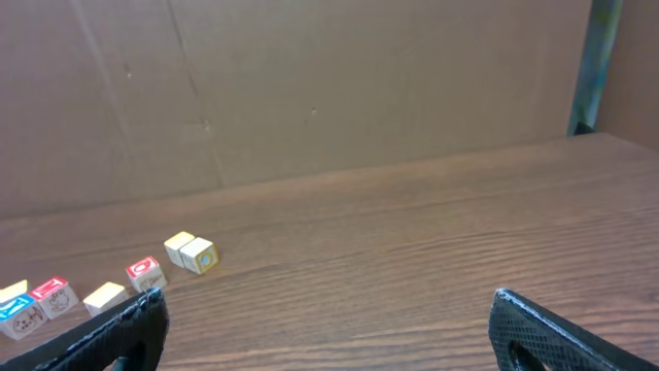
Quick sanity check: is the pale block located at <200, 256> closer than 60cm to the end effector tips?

Yep

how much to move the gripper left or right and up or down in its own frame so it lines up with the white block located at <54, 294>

0.308m to the left, 0.196m down

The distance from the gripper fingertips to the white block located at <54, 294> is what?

0.422m

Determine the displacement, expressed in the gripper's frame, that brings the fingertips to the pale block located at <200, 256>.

0.155m to the left, 0.175m down, 0.257m forward

